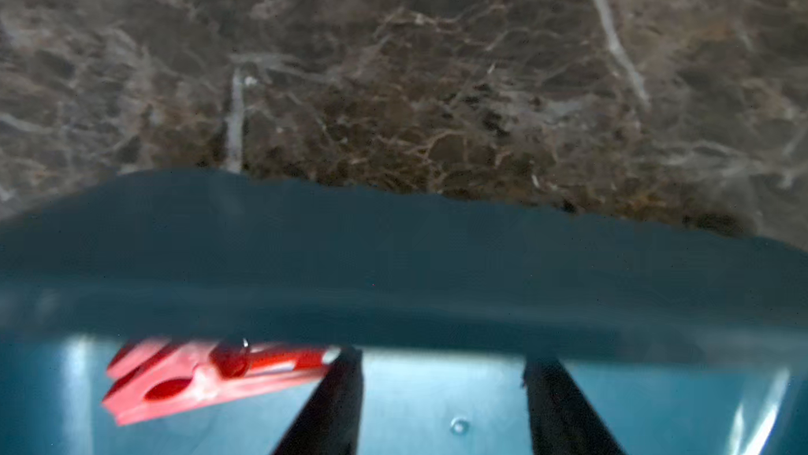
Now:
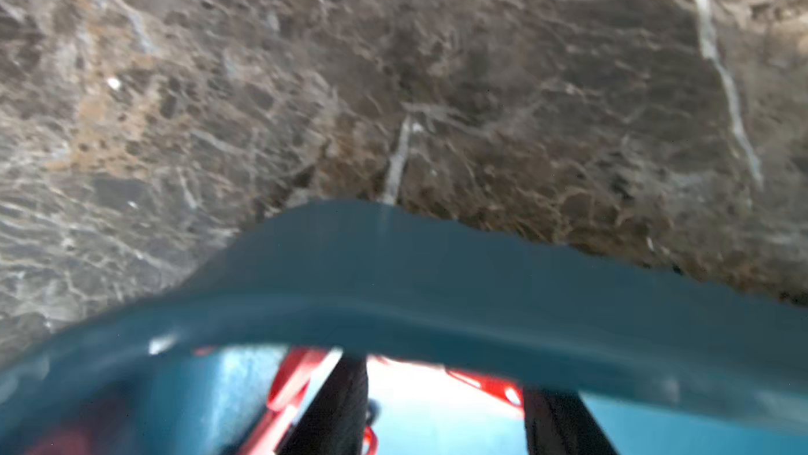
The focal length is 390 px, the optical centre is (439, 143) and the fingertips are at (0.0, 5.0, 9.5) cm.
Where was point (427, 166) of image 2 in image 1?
[270, 123]
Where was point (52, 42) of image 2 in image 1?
out of view
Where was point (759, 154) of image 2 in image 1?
[641, 70]
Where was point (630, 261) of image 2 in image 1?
[515, 202]
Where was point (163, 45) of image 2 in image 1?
out of view
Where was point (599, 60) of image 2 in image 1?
out of view
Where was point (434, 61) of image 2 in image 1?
[255, 2]
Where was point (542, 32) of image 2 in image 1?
out of view
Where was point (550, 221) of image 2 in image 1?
[421, 169]
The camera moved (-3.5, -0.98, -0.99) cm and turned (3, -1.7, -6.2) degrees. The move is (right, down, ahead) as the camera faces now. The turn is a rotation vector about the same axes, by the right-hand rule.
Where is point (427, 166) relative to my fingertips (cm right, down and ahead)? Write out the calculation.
Match in image 1: (270, 123)
Lens distortion: small
Corrected for the turn = (270, 123) rotated by (-3, 1.7, 6.2) degrees = (286, 126)
Parallax in x = 286 - 427 = -141 px
Pixels from centre = 286 - 439 = -153 px
Depth = (focal length * move right - pixels from centre * move ahead) / parallax = (390 * (-3.5) - (-153) * (-0.99)) / (-141) = (-1365 - 151.47) / (-141) = -1516.47 / (-141) = 10.8 cm
Right of the camera = (x - centre x) * depth / focal length = (427 - 439) * 10.8 / 390 = -0.3 cm
Down from the camera = (y - centre y) * depth / focal length = (166 - 143) * 10.8 / 390 = 0.6 cm
From the fingertips = (right, down, depth) - fingertips = (-0.3, 0.6, 10.8) - (0.0, 5.0, 9.5) = (-0.3, -4.4, 1.3) cm
Would closing now pinch that exact spot? no
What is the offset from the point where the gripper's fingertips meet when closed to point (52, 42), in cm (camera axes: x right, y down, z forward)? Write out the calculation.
Match in image 1: out of view, so can't triangulate
Estimated depth ≈ 9.4 cm
Right of the camera = (x - centre x) * depth / focal length = (52 - 439) * 9.4 / 390 = -9.3 cm
Down from the camera = (y - centre y) * depth / focal length = (42 - 143) * 9.4 / 390 = -2.4 cm
From the fingertips = (right, down, depth) - fingertips = (-9.3, -2.4, 9.4) - (0.0, 5.0, 9.5) = (-9.3, -7.4, -0.1) cm
Would closing now pinch that exact spot? no
